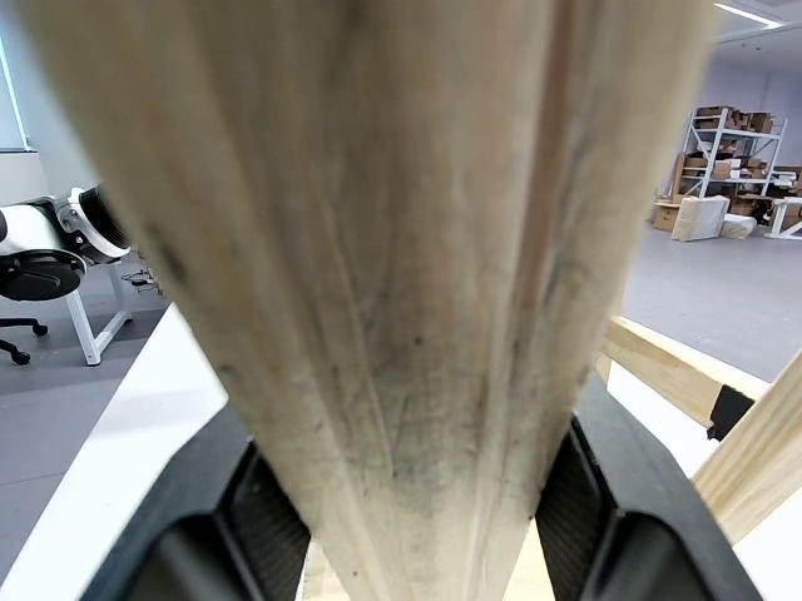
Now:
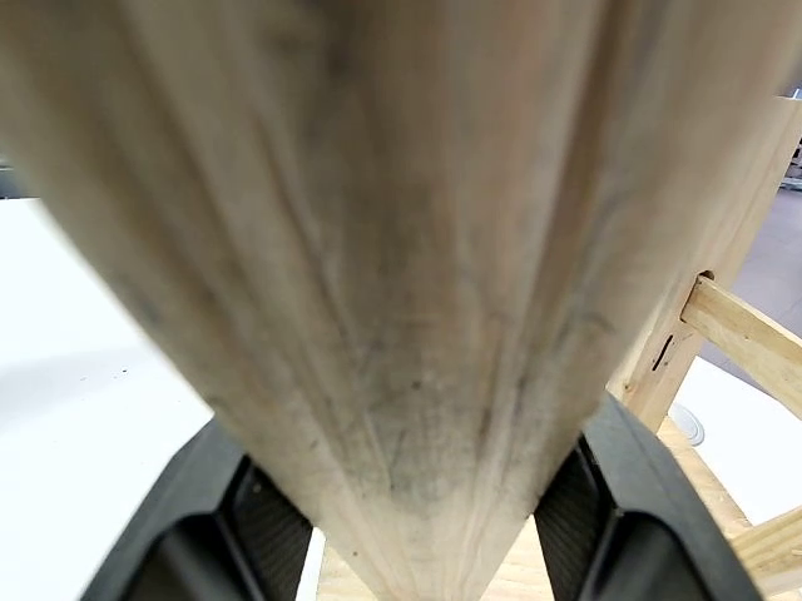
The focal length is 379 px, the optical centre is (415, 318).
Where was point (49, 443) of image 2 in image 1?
hidden
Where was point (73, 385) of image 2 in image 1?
hidden
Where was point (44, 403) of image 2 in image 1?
hidden
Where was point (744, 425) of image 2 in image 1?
out of view
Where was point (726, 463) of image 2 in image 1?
out of view
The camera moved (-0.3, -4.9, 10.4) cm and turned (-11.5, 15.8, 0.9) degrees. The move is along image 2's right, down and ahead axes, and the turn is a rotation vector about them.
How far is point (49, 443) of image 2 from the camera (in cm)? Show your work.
Match in image 1: hidden, so can't triangulate
Estimated depth: about 24.3 cm
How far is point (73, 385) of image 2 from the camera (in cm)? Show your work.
Match in image 1: hidden, so can't triangulate
Estimated depth: about 28.5 cm
